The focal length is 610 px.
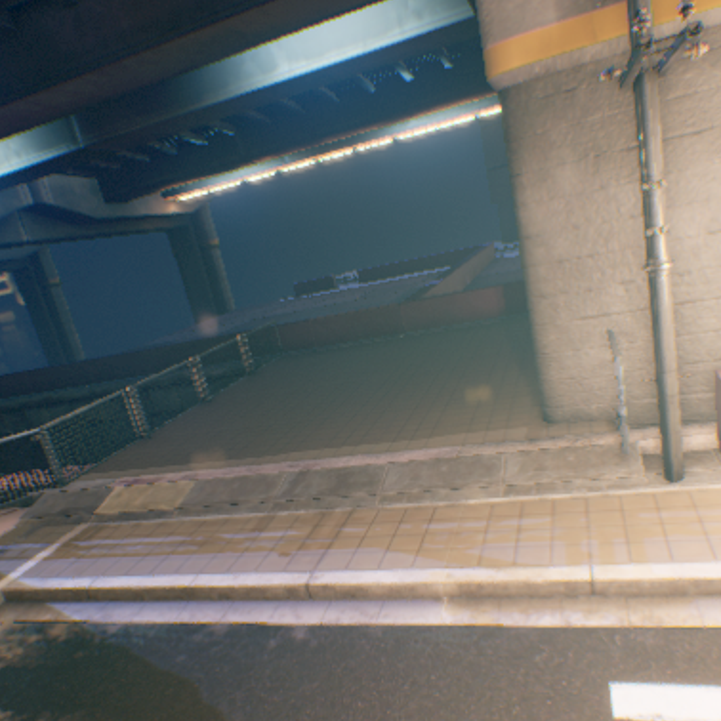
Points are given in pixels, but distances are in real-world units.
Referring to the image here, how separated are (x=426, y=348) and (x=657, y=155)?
404 inches

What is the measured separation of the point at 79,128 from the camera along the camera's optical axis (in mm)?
20648

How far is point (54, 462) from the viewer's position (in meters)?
10.6

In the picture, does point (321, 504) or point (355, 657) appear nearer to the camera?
point (355, 657)

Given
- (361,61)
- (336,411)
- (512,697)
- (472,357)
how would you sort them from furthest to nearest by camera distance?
(361,61)
(472,357)
(336,411)
(512,697)

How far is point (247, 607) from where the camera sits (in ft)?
20.9

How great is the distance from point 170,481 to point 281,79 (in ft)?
43.0

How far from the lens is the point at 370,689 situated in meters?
4.78

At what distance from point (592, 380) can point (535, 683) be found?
485 cm

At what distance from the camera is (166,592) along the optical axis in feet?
22.5

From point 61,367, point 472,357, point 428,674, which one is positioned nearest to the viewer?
point 428,674

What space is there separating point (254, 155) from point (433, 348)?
19100 mm

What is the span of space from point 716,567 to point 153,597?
5.89 metres

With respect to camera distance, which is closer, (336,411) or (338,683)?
(338,683)

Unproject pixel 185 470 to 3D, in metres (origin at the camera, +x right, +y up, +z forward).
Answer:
(-2.99, -1.92, 10.33)

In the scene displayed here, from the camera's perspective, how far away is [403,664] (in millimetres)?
4987

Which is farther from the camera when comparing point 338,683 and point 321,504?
point 321,504

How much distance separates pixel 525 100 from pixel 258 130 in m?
24.9

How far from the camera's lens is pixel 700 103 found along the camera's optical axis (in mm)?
7314

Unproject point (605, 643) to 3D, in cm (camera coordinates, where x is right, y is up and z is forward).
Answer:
(199, -231, 473)

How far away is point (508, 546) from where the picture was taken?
6.09 metres

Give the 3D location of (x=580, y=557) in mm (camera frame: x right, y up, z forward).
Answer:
(2098, -1895, 5621)

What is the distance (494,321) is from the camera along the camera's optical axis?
57.2ft
